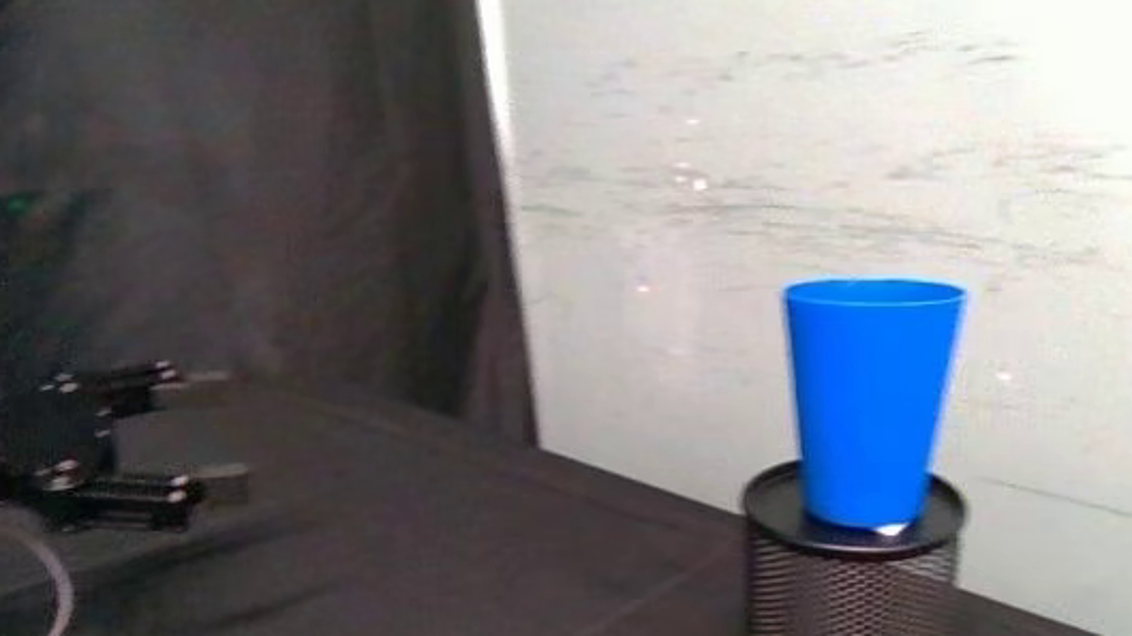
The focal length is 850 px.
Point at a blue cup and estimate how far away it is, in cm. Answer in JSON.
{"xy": [869, 341], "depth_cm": 27.3}
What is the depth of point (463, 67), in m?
0.97
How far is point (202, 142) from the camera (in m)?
0.80
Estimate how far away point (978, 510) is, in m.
0.73
